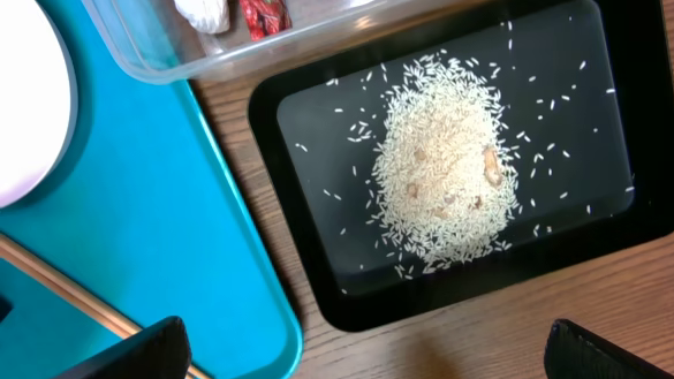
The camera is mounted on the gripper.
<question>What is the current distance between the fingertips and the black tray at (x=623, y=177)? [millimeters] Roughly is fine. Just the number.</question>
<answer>287</answer>
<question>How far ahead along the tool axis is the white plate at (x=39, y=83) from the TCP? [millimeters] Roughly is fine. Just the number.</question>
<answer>200</answer>
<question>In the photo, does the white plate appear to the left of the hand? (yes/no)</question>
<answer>Yes.</answer>
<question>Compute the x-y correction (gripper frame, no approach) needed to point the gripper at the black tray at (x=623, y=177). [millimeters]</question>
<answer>right by 201, down by 33</answer>
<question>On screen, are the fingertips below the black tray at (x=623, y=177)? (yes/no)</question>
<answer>Yes.</answer>
